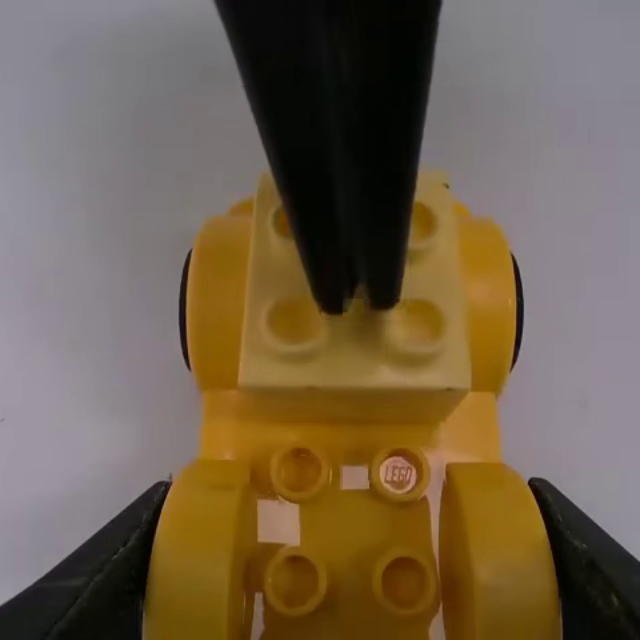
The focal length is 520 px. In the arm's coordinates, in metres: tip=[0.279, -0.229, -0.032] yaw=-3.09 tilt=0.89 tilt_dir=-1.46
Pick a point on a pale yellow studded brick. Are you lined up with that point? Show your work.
Pale yellow studded brick: at (355, 352)
Where the gripper would land, going straight down: (335, 514)
Gap right in the picture: about 0.005 m
Gap up in the picture: about 0.020 m
Picture right, in the arm's axes = (cos(yaw), sin(yaw)) = (cos(-3.09), sin(-3.09)) = (-0.999, -0.052)
Picture up, in the arm's axes = (-sin(yaw), cos(yaw)) = (0.052, -0.999)
Move = gap right * picture right + gap up * picture up = 0.005 * (-0.999, -0.052) + 0.020 * (0.052, -0.999) = (-0.004, -0.020) m
New position = tip + move = (0.279, -0.229) + (-0.004, -0.020) = (0.275, -0.249) m
Length of the move = sqrt((-0.004)^2 + (-0.020)^2) = 0.02040 m
Lined up (within 0.02 m)? 0.02040 >= 0.02, so no
